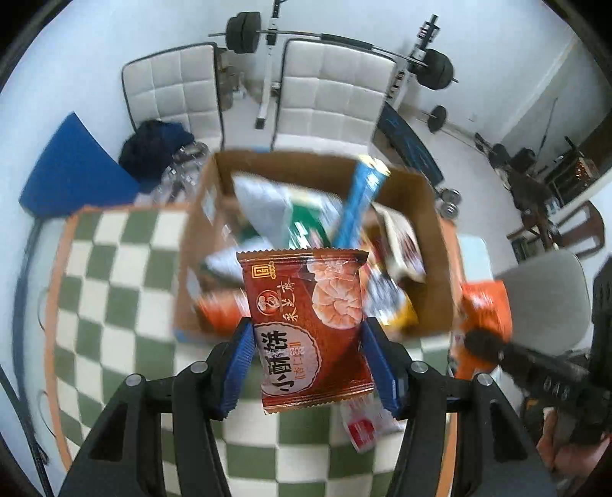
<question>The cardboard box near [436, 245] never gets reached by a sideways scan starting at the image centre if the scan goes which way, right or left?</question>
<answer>left</answer>
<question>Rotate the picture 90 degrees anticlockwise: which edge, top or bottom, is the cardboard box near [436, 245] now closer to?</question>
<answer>top</answer>
